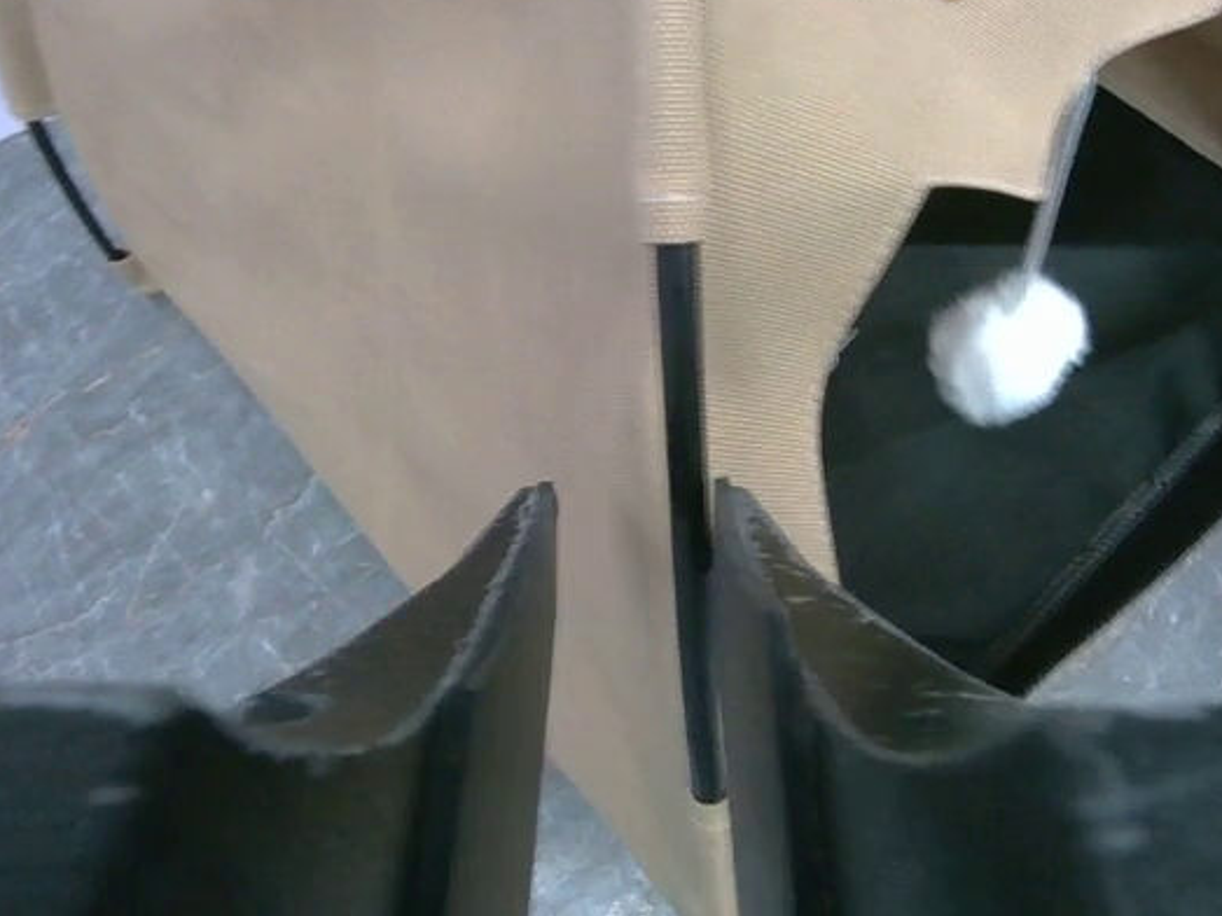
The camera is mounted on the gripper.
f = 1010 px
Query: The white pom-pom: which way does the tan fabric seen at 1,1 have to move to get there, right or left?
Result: Right
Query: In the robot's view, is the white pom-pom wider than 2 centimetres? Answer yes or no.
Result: Yes
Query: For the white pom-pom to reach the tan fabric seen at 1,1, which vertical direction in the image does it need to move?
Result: Up
